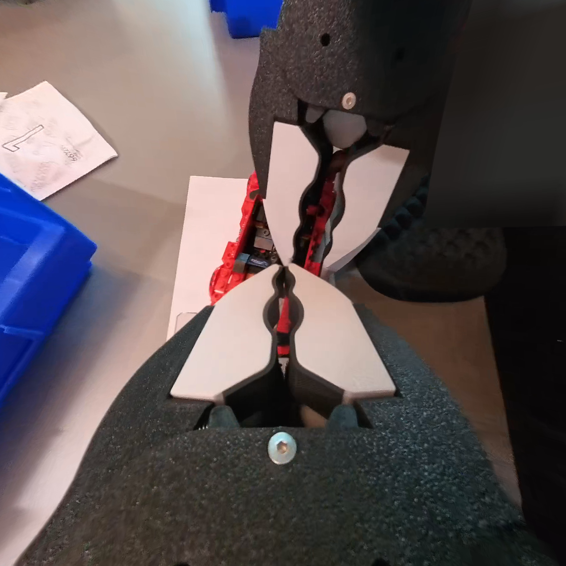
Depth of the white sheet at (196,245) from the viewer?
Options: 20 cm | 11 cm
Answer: 20 cm
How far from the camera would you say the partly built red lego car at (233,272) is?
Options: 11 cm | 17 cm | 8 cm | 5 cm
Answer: 17 cm
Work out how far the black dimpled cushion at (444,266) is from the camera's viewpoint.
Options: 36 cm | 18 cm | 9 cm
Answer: 18 cm
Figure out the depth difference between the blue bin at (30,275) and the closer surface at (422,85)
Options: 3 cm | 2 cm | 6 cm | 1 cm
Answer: 3 cm
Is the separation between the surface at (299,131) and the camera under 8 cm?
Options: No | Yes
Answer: No
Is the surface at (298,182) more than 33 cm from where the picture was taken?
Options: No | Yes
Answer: No
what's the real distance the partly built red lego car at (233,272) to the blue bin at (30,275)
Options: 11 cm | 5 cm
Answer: 11 cm
